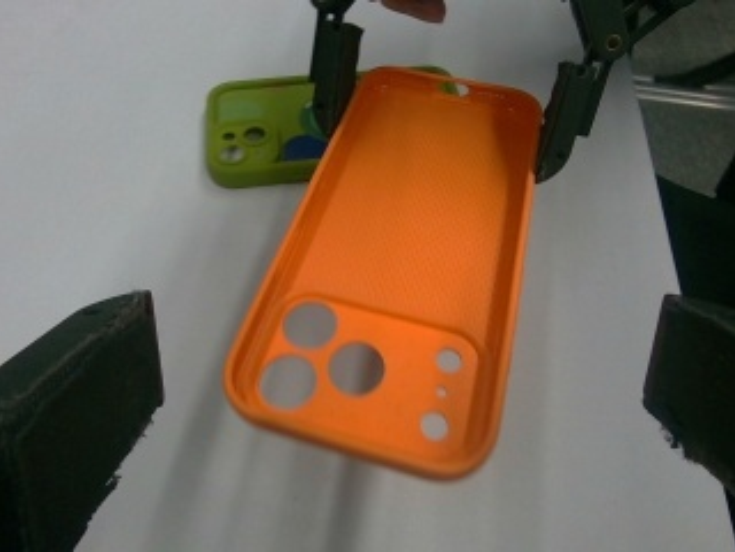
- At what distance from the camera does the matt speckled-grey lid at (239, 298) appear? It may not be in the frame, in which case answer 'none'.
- none
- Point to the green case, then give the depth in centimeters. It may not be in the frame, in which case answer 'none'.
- (253, 143), 27.7 centimetres
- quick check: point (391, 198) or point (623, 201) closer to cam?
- Point (391, 198)
